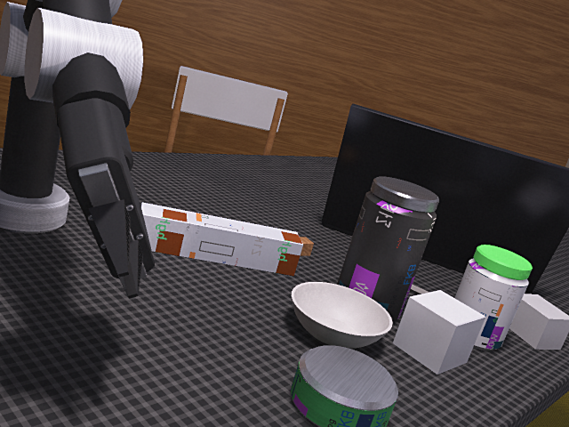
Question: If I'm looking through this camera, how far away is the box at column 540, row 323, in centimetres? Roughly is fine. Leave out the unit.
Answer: 72

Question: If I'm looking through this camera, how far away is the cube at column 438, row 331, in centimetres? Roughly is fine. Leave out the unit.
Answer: 60

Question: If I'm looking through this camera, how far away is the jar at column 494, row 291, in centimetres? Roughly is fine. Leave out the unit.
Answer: 65

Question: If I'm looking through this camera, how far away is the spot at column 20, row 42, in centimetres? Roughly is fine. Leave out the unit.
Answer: 59

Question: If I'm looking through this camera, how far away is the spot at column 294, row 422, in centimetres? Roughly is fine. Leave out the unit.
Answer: 47

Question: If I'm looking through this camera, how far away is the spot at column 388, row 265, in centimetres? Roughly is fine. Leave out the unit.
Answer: 65

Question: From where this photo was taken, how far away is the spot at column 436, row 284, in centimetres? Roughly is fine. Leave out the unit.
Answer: 84

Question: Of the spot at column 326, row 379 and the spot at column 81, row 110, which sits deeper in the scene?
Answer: spot at column 326, row 379

